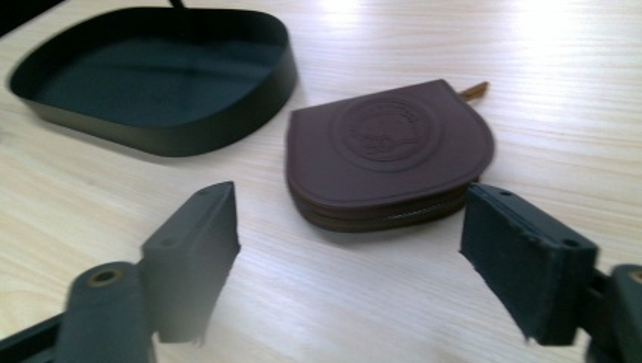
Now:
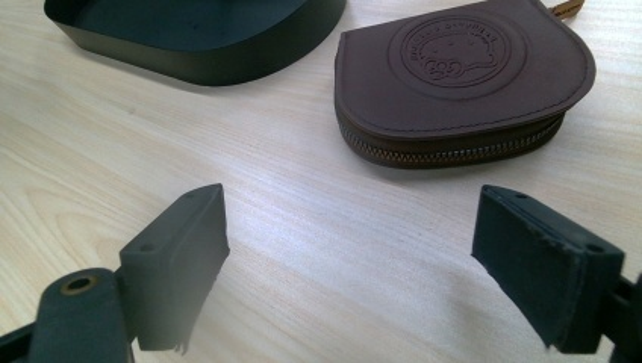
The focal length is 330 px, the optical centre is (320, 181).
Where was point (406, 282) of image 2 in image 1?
[353, 341]
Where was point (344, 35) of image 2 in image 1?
[293, 114]
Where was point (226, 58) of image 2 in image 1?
[186, 133]
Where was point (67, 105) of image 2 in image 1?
[22, 176]
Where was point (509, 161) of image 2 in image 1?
[438, 221]
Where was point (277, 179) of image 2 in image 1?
hidden
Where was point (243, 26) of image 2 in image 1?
[203, 101]
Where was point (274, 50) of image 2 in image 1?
[232, 125]
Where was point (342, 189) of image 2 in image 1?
[294, 254]
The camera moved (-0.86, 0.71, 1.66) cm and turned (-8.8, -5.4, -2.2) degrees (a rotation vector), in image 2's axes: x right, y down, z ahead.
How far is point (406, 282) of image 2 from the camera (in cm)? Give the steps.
In image 1: (353, 341)
Lens distortion: small
Corrected for the turn = (353, 341) rotated by (8.8, 5.4, 2.2) degrees = (377, 286)
Parallax in x = 377 - 406 = -29 px
Pixels from centre = 377 - 320 = 57 px
Depth = (focal length · move right - pixels from centre · move ahead) / parallax = (330 · (-0.86) - 57 · 1.66) / (-29) = (-283.8 - 94.62) / (-29) = -378.42 / (-29) = 13.0 cm
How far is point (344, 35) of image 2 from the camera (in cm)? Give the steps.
In image 1: (293, 114)
Lens distortion: small
Corrected for the turn = (293, 114) rotated by (8.8, 5.4, 2.2) degrees = (327, 59)
Parallax in y = 59 - 35 = 24 px
Pixels from centre = 59 - 181 = -122 px
Depth = (focal length · move down - pixels from centre · move ahead) / parallax = (330 · 0.71 - (-122) · 1.66) / 24 = (234.3 - (-202.52)) / 24 = 436.82 / 24 = 18.2 cm
